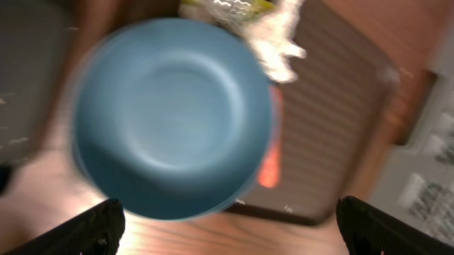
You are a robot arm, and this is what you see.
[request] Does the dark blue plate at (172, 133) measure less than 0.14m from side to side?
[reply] no
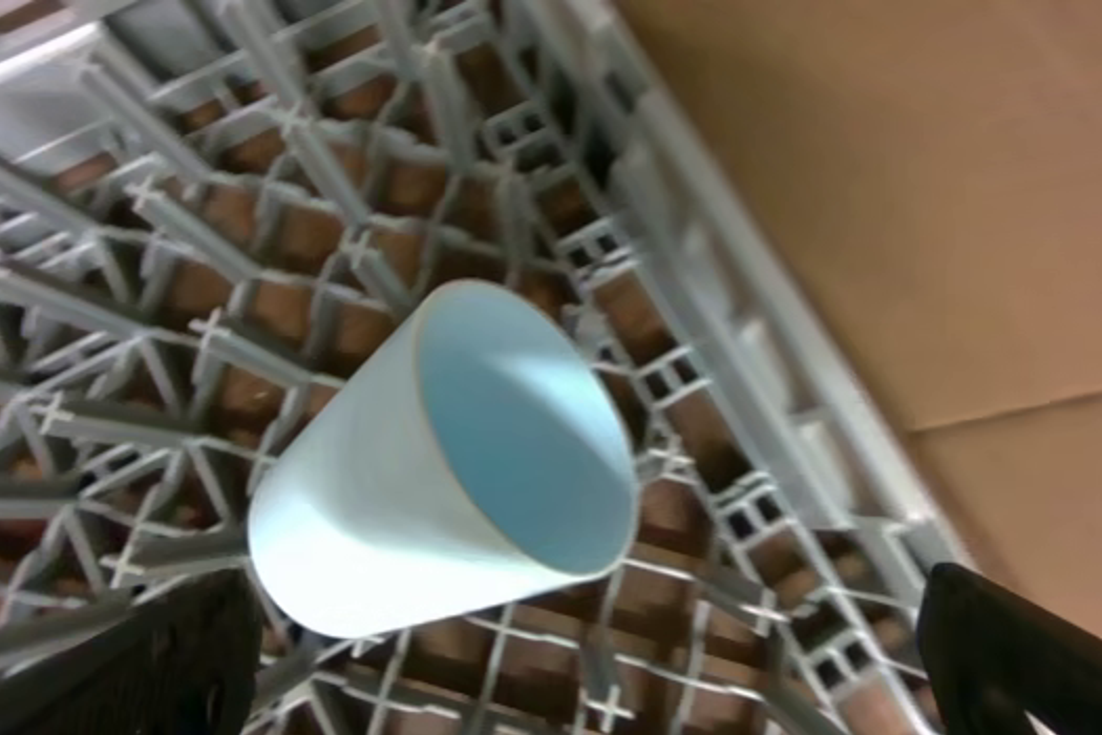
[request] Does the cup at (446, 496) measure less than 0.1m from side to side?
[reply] yes
